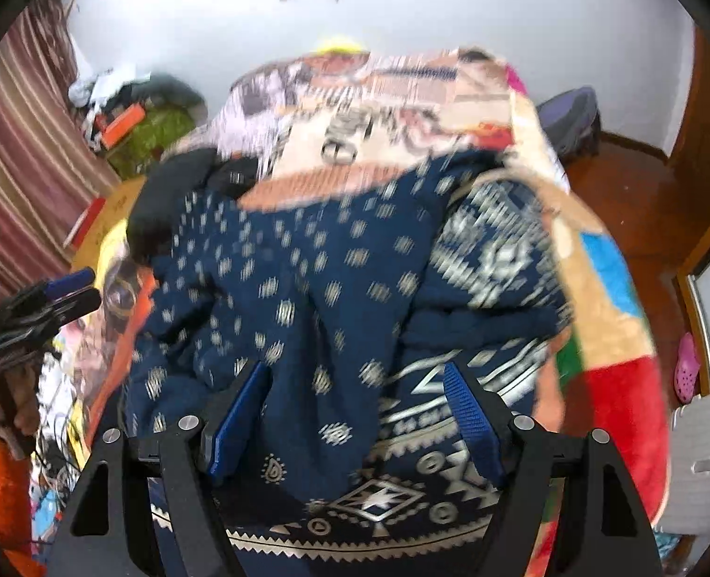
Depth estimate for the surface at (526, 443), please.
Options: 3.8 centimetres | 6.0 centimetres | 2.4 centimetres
6.0 centimetres
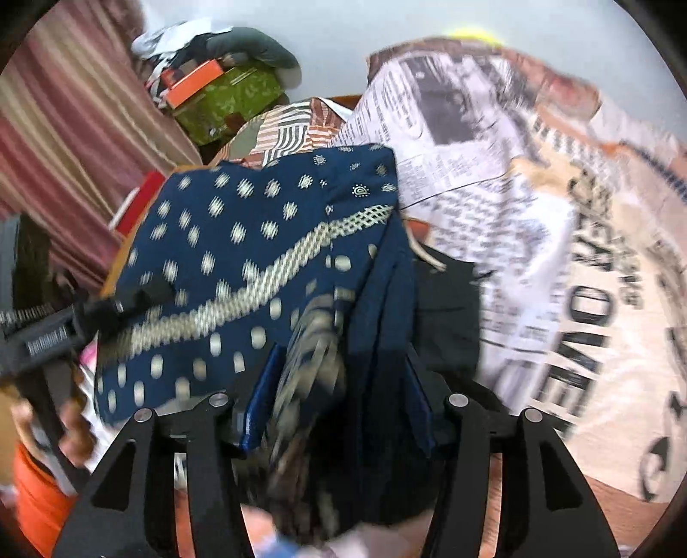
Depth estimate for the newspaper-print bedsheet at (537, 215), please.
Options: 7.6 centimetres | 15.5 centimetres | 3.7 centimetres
15.5 centimetres
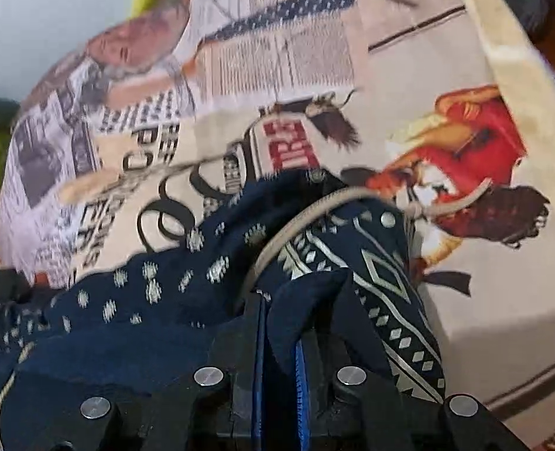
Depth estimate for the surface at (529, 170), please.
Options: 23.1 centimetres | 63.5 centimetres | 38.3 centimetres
23.1 centimetres
